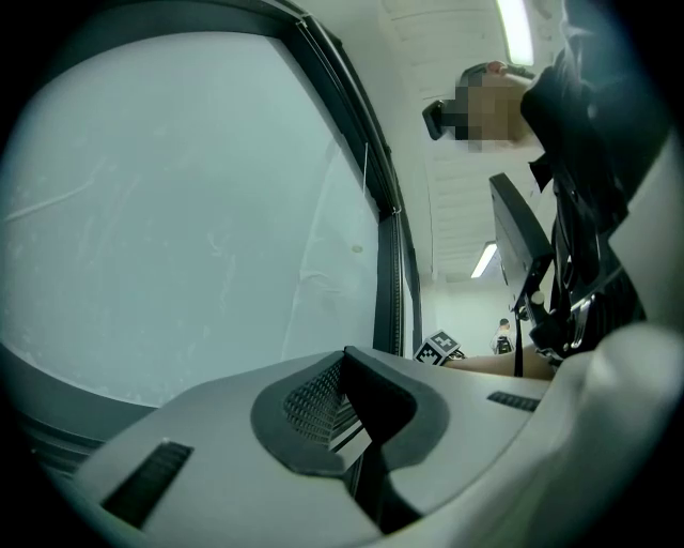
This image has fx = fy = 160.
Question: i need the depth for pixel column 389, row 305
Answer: 55.4 cm

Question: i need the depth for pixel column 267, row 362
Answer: 17.3 cm

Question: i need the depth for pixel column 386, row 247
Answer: 66.8 cm

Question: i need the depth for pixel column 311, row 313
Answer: 26.2 cm

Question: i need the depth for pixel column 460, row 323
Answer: 248.6 cm

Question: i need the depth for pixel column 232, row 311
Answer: 14.5 cm

